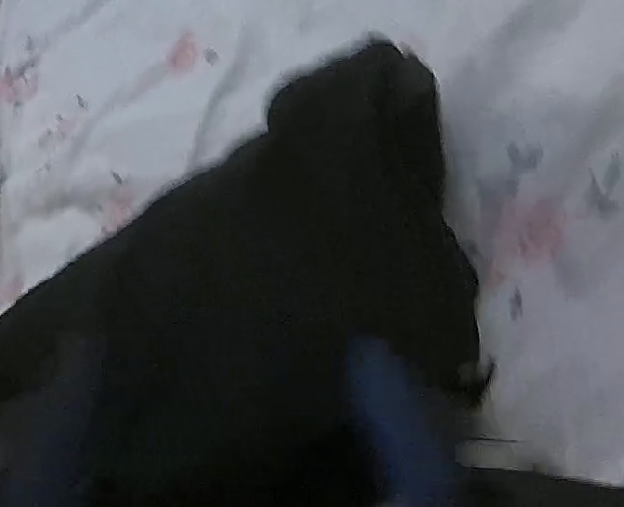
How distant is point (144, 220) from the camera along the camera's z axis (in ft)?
0.618

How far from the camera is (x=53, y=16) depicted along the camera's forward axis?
1.031ft

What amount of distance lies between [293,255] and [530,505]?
86 mm

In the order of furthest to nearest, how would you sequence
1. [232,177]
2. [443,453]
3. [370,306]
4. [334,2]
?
[334,2] > [232,177] > [370,306] > [443,453]

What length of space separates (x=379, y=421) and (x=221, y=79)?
167 mm

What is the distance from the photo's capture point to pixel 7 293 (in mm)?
295

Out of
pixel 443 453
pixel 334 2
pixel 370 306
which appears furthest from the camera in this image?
pixel 334 2

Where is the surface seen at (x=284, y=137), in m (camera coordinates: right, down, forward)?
(-0.007, -0.029, 0.145)

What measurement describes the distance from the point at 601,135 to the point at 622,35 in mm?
29

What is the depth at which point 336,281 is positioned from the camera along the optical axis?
0.463 feet

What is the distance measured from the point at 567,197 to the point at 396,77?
0.056 metres

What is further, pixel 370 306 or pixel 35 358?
pixel 35 358

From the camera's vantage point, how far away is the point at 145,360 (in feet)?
0.589

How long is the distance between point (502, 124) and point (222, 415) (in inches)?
4.46

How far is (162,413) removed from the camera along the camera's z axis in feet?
0.584

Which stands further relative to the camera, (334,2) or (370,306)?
(334,2)

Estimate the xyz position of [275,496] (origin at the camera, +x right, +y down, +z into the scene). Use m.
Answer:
(-0.009, 0.076, 0.175)

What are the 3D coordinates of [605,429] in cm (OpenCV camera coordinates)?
(7.6, 4.6, 13.5)

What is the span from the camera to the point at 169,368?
17.3cm

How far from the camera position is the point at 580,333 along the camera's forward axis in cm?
14.3

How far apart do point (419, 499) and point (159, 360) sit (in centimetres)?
11.1

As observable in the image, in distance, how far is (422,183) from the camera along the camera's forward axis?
0.467ft

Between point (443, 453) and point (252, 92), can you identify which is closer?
point (443, 453)
